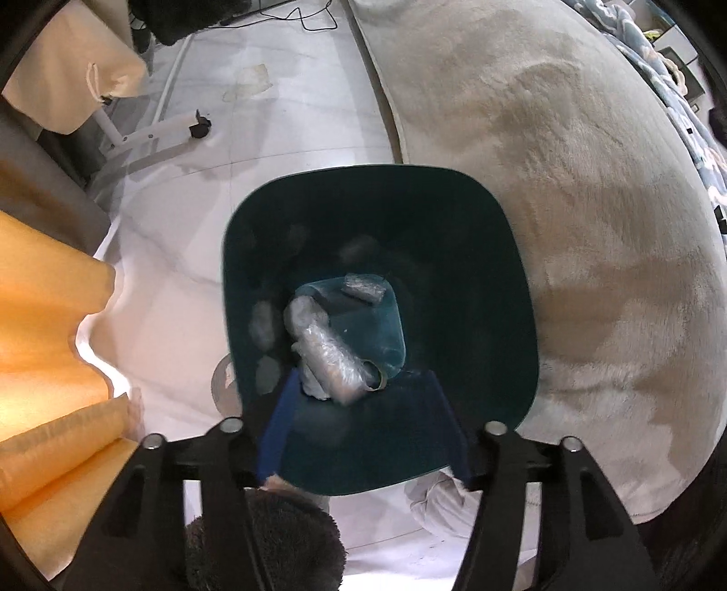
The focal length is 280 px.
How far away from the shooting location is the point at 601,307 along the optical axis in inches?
5.77

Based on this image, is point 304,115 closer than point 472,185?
No

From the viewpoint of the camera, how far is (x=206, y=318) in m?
0.415

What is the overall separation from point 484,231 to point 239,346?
216mm

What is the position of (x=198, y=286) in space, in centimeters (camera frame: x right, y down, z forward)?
(-27.8, -2.6, 41.8)

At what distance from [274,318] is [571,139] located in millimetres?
352

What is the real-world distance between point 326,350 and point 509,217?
289 millimetres

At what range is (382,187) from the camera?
0.216 metres

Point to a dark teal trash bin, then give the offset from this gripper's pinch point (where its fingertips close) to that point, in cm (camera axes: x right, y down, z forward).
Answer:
(514, 291), offset (12.9, -4.3, 8.0)

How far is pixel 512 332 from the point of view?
220 mm

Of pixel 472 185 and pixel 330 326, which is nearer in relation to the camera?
pixel 472 185

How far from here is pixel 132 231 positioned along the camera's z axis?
40.0cm

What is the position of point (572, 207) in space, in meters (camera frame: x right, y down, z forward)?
(0.160, -0.071, 0.158)

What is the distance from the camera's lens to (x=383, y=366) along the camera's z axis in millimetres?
441

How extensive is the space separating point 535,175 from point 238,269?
0.800 ft

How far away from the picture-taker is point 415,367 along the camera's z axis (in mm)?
440

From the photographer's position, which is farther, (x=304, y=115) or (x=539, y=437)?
(x=304, y=115)

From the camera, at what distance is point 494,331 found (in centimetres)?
24.5

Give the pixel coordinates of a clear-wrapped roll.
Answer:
(330,350)
